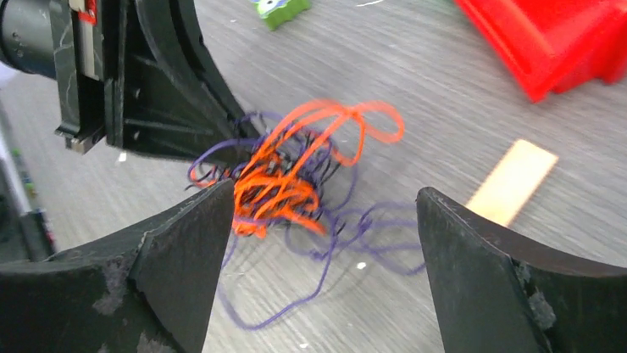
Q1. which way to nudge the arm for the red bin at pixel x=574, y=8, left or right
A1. right

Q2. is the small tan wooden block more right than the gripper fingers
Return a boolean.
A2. true

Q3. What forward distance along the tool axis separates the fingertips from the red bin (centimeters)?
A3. ~16.9 centimetres

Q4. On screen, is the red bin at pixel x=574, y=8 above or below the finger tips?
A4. above

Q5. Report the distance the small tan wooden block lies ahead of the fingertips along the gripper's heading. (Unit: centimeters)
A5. ~3.9 centimetres

